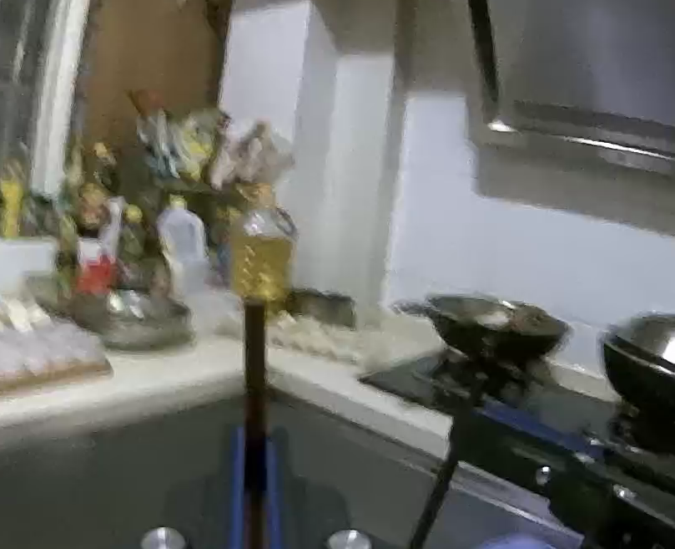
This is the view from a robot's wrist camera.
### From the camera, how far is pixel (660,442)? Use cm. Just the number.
77.3

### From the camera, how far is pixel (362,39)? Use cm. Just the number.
133.0

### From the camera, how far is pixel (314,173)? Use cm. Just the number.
137.2

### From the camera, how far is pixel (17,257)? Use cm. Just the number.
99.5

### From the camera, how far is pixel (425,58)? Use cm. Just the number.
133.8

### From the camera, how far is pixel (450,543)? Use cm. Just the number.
76.1

